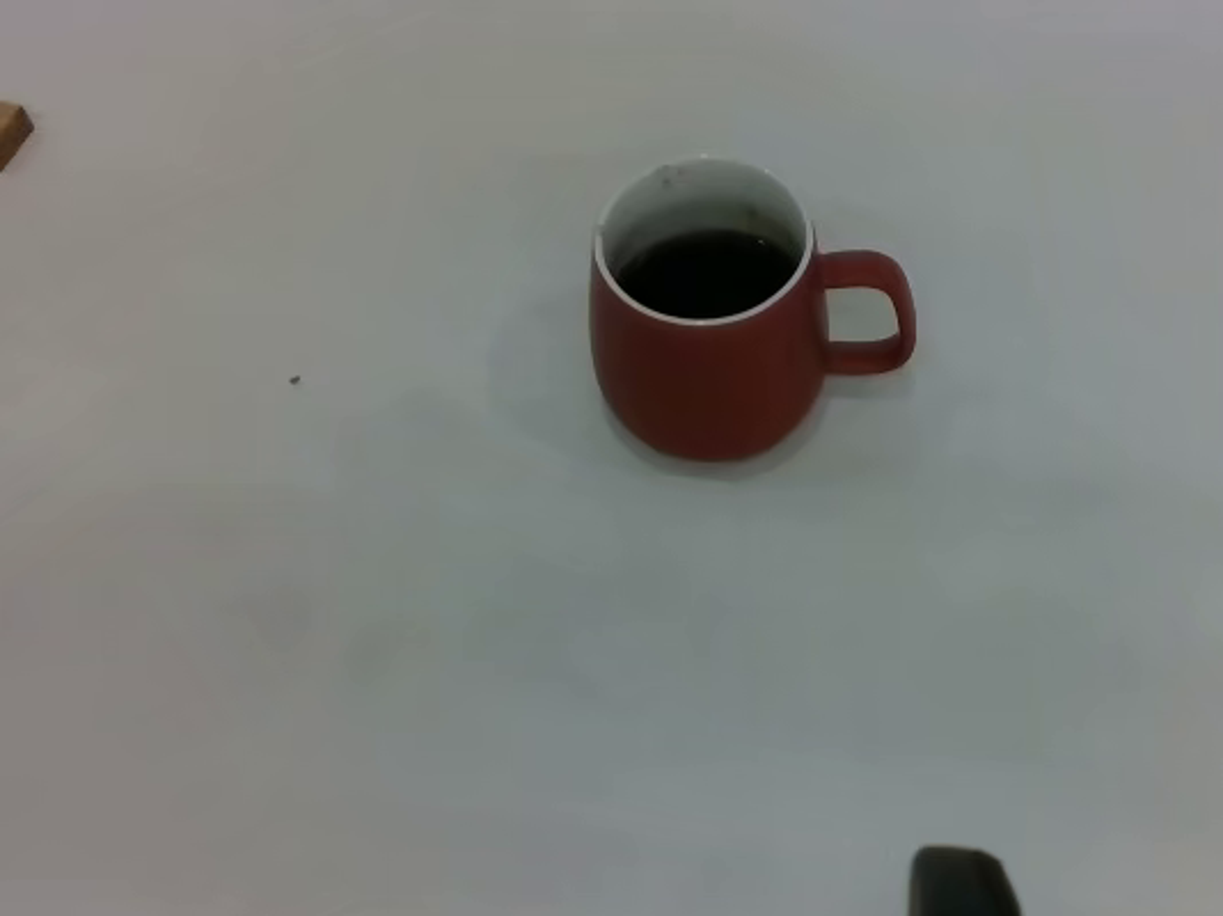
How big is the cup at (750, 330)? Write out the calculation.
Physical size ≈ 10.9 cm
Opposite edges: (650, 173), (806, 418)
Size in the image = √((806 - 650)² + (418 - 173)²) = 290 px
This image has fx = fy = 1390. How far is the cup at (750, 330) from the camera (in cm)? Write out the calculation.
Depth = focal length × physical size / size in the image = 1390 × 10.9 / 290 = 52.2 cm
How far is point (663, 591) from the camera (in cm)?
52.9
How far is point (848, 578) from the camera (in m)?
0.530
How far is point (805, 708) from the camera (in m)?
0.505
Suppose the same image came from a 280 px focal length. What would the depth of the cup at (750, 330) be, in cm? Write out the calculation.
Depth = focal length × physical size / size in the image = 280 × 10.9 / 290 = 10.5 cm
